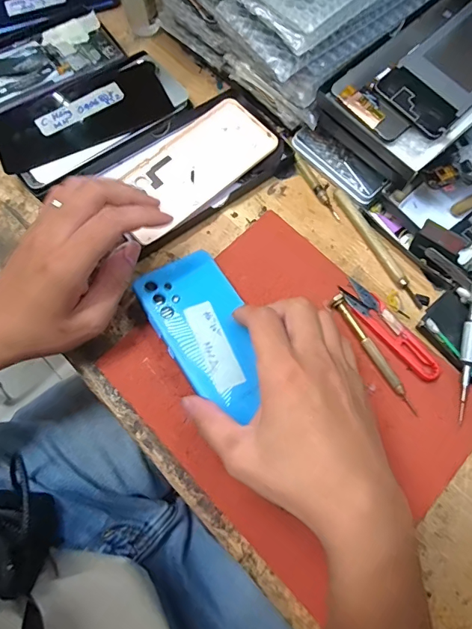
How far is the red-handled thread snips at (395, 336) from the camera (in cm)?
34.3
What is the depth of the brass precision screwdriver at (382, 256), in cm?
37.1
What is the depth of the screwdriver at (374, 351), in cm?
33.2
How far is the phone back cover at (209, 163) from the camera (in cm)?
39.1
